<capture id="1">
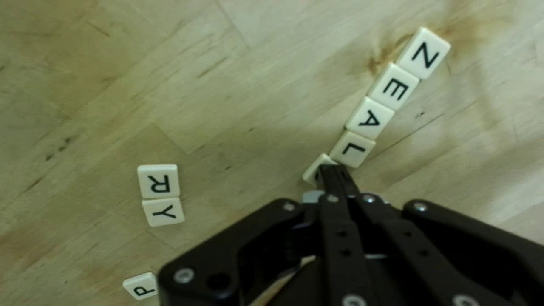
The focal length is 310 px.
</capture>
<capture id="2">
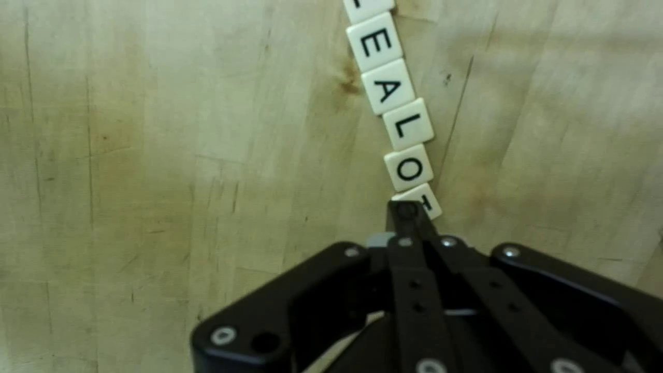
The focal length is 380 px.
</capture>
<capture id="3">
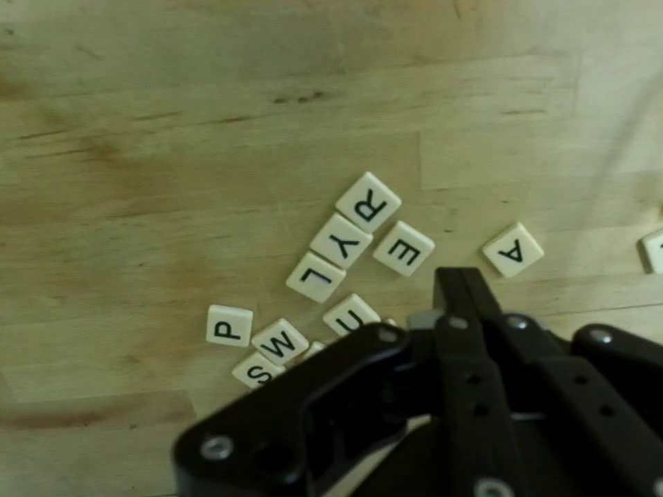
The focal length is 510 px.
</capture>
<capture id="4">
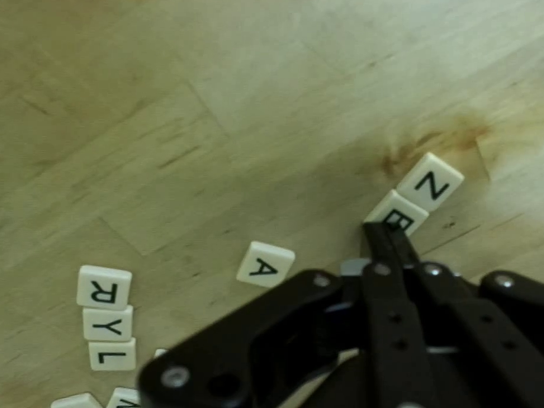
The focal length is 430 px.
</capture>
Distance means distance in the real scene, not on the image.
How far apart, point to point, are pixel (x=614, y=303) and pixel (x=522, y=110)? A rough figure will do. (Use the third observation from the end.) 10 centimeters.
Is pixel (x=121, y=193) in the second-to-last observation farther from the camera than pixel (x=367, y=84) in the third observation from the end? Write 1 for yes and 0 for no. 1
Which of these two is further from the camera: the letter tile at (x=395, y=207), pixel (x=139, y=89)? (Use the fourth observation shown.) The letter tile at (x=395, y=207).
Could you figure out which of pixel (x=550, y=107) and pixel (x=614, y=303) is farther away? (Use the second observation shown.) Pixel (x=550, y=107).
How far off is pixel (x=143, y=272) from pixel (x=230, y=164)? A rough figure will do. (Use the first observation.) 10 centimeters.
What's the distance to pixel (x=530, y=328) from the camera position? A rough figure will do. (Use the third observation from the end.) 8 centimeters.
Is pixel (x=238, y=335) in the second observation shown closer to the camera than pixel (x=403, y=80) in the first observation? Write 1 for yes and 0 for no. 1
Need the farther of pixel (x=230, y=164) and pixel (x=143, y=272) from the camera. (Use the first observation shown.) Pixel (x=143, y=272).
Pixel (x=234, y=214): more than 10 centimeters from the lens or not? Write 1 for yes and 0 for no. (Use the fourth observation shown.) 1
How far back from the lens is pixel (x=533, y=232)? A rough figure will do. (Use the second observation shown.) 19 centimeters.
